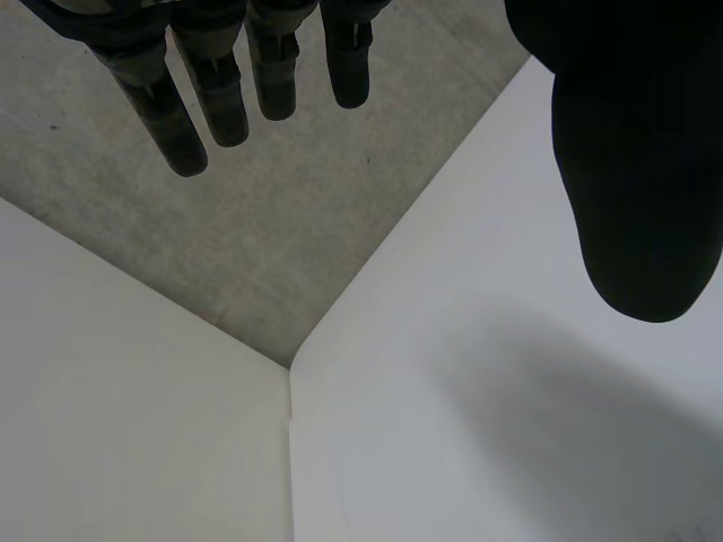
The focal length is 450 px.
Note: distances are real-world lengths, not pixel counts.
Find the distance between the point at (440,112) and the point at (106,101). A rough figure will do. Say it as you would aloud.
=> Forty-seven centimetres
100 centimetres: is the point at (8,229) farther than that from the camera?
=> No
distance from the point at (328,112) to the point at (498,427)? A rough figure will do. Say it as you would aloud.
=> Fifty-one centimetres
I need the actual distance from the point at (181,198) to the point at (8,229), not the on-screen one. A rough figure will do. Say it as you would aloud.
=> Twenty-one centimetres
What's the distance to the point at (181,198) from the camera position? A rough figure will do. Say it as you would aloud.
=> Sixty-five centimetres
Tell me the distance from the camera to the point at (440,112). A rough figure will do. Say it as you would aloud.
=> Sixty-eight centimetres
Report the depth value at the point at (219,463). A rough figure will do. Say it as you would aloud.
=> Forty-five centimetres
I want to know how far the point at (106,101) is from the camera. A rough figure will do. Say it as you would aloud.
=> Fifty-nine centimetres
